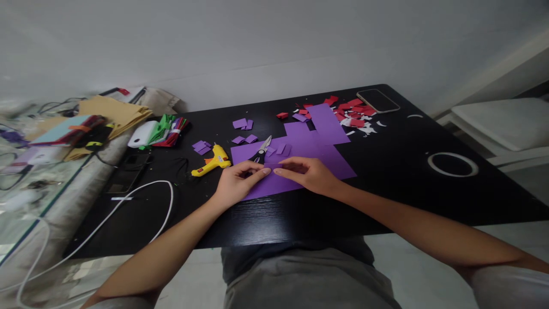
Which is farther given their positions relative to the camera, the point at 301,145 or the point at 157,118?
the point at 157,118

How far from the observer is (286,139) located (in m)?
0.42

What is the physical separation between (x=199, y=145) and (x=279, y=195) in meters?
0.31

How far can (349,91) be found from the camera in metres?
0.51

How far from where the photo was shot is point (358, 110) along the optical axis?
17.81 inches

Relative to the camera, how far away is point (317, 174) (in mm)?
247

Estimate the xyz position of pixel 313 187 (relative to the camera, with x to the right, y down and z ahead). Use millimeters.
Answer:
(82, 81, 245)

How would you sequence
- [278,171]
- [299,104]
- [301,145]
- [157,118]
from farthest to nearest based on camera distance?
[157,118] > [299,104] > [301,145] > [278,171]

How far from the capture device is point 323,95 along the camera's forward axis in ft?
1.71

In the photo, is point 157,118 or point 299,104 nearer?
point 299,104

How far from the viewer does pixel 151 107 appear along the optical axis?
58.0cm

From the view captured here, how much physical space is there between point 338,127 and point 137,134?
680 mm

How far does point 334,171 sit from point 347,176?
0.104ft

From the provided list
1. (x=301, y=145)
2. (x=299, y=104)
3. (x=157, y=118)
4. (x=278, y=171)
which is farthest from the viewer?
(x=157, y=118)

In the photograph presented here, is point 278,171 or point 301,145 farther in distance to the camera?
point 301,145

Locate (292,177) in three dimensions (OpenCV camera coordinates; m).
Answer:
(0.046, 0.058, 0.254)

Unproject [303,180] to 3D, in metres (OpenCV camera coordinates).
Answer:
(0.064, 0.065, 0.246)

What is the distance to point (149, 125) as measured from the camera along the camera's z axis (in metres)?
0.51

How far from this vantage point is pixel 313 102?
0.51 metres

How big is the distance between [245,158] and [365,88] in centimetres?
55.7

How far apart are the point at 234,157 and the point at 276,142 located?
0.14m

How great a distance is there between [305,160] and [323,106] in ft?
1.05

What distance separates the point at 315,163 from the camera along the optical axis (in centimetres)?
26.3
